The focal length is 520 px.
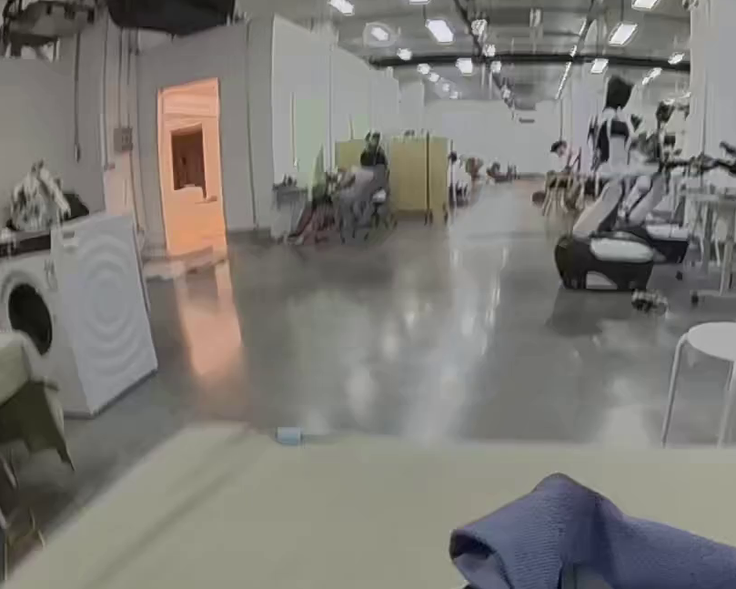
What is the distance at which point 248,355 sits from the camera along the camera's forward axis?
2.95m

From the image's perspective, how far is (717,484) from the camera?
0.60 metres

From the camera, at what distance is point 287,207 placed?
7.21 metres

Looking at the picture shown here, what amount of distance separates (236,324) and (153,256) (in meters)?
4.25

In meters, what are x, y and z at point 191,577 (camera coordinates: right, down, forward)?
(-0.249, 0.340, 0.586)

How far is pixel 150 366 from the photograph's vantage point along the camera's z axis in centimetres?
265.7

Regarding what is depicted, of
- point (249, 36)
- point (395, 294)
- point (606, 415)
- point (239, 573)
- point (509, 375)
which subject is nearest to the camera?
point (239, 573)

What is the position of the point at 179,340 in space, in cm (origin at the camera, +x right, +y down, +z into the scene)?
(-125.1, 27.1, 333.0)

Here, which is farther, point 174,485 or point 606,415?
point 606,415

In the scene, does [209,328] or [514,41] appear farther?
[514,41]

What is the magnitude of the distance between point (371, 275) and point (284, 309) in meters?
1.11

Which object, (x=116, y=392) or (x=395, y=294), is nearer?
(x=116, y=392)

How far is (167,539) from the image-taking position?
66.8 cm

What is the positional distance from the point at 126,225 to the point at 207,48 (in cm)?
547.9

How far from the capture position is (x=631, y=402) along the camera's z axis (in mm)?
1870

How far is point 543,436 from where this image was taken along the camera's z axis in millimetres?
1738

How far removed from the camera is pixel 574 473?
69.6 cm

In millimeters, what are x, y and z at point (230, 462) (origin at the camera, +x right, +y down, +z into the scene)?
(-251, 277, 868)

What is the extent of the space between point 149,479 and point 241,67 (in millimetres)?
7010

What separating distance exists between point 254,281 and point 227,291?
0.34 metres

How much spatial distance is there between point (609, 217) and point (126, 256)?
3.20m

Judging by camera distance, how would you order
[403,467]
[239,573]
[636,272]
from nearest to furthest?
[239,573] → [403,467] → [636,272]

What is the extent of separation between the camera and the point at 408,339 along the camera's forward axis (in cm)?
293.6
